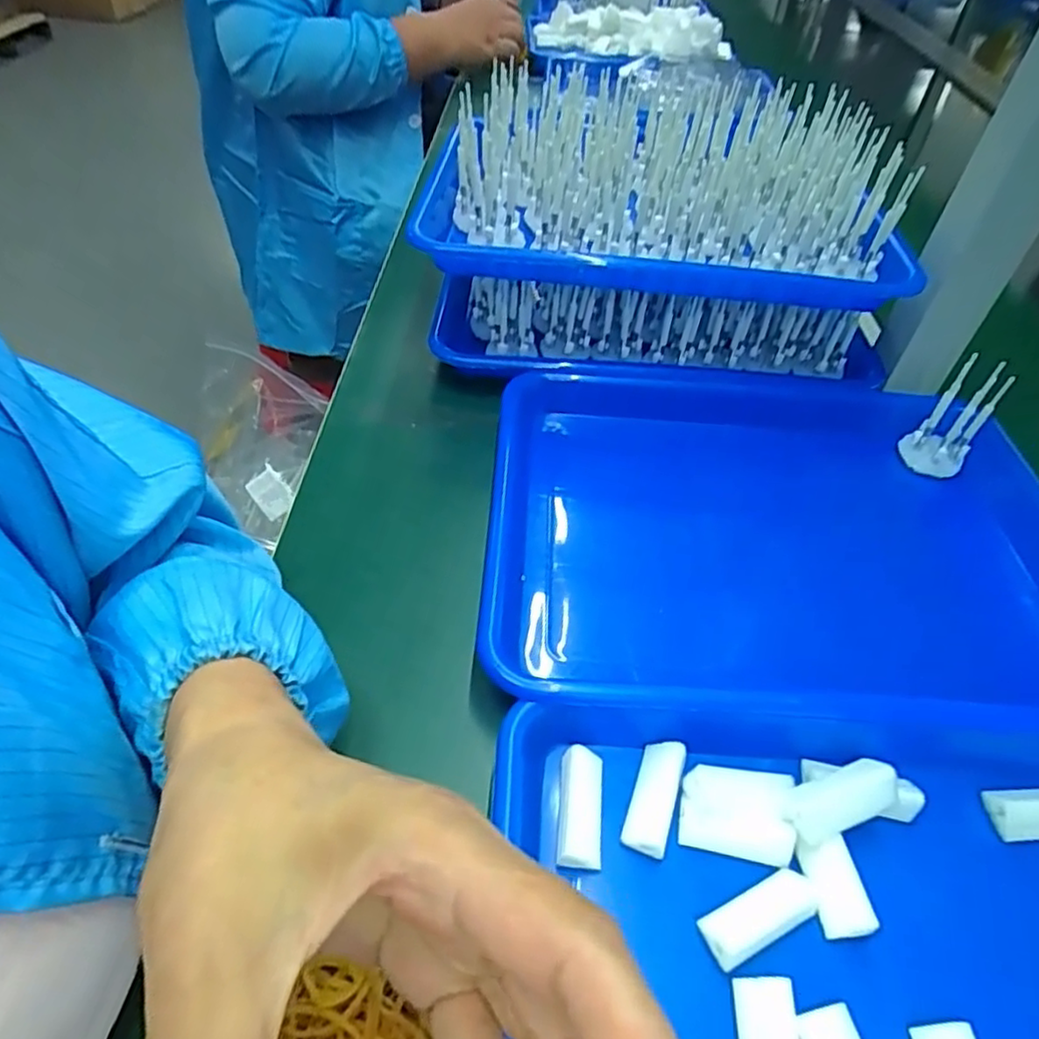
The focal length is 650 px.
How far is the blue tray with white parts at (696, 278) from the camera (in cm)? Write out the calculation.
Endpoints: (427, 183), (920, 292)
Real size ≈ 35.2 cm
Apparent size = √((920 - 427)² + (292 - 183)²) = 505 px
Distance = focal length · real size / apparent size = 650 · 35.2 / 505 = 45.3 cm
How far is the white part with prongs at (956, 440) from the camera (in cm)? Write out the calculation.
Endpoints: (1007, 362), (913, 472)
Real size ≈ 9.3 cm
Apparent size = √((1007 - 913)² + (472 - 362)²) = 145 px
Distance = focal length · real size / apparent size = 650 · 9.3 / 145 = 41.7 cm
